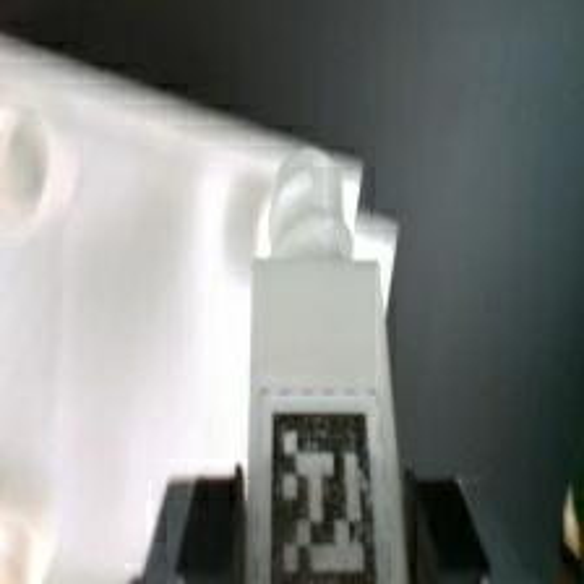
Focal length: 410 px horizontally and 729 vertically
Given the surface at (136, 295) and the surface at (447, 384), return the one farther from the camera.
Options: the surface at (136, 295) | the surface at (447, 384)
the surface at (447, 384)
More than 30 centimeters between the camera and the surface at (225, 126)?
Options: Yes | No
No
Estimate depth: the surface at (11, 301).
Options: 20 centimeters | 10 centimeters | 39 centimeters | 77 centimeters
20 centimeters
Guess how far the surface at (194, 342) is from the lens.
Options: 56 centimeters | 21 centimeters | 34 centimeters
21 centimeters
